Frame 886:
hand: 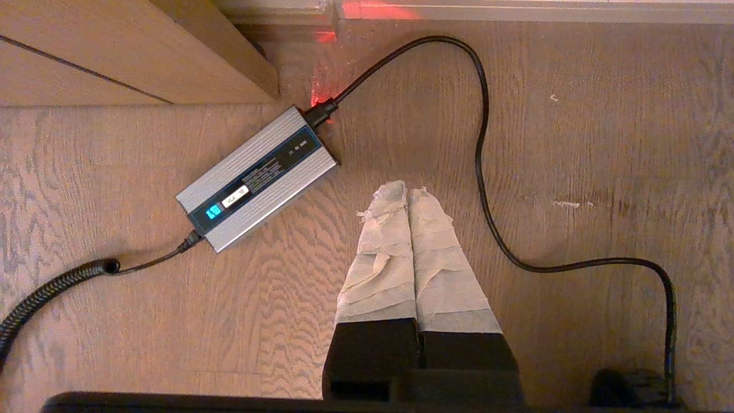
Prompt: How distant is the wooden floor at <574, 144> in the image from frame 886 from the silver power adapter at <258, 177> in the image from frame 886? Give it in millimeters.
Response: 458 mm.

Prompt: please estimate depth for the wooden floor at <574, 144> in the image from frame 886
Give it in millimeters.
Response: 543 mm.

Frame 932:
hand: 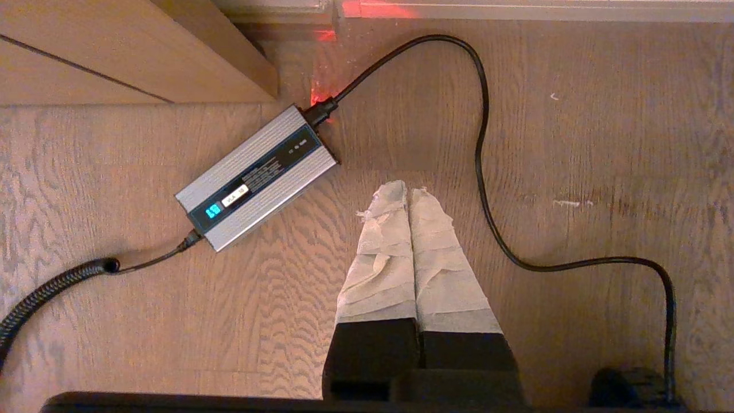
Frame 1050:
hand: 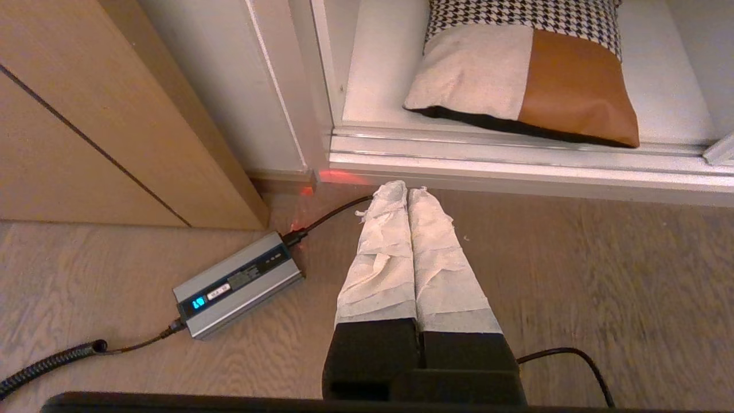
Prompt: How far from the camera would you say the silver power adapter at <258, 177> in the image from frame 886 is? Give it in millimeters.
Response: 509 mm.

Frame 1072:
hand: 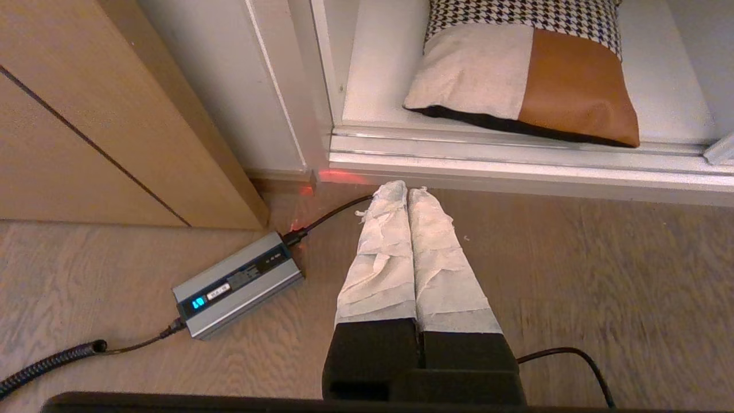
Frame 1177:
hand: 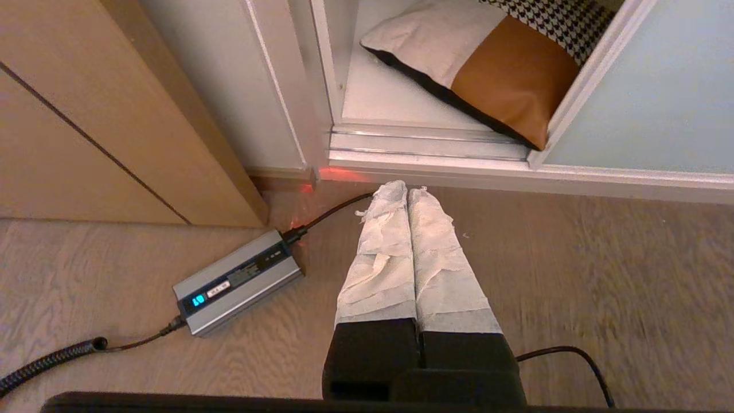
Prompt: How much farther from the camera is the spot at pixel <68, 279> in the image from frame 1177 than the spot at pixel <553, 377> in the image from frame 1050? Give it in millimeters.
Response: 96 mm.

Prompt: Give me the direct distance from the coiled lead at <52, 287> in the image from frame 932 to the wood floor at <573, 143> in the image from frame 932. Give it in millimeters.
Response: 808 mm.

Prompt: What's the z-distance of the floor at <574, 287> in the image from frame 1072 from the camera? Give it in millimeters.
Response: 697 mm.

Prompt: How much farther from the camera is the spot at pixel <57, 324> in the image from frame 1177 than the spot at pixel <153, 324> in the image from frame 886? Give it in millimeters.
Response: 109 mm.

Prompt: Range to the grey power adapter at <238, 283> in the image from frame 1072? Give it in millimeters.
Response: 663 mm.

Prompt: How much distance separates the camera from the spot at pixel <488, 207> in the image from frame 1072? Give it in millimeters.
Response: 770 mm.

